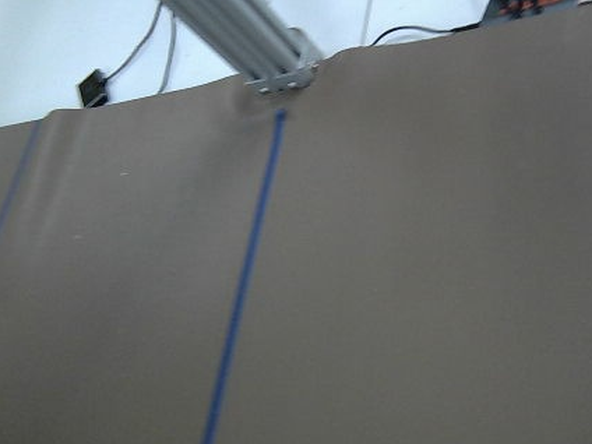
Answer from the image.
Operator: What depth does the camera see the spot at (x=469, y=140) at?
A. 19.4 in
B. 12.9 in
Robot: A
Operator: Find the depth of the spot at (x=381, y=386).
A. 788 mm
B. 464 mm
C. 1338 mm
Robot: B
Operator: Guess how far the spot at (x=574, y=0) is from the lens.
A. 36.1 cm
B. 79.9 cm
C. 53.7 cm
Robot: C
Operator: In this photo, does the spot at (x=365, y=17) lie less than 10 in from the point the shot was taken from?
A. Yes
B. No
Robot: B
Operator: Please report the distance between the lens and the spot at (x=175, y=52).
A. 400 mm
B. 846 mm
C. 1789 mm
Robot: B
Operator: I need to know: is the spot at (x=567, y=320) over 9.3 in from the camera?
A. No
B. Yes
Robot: B
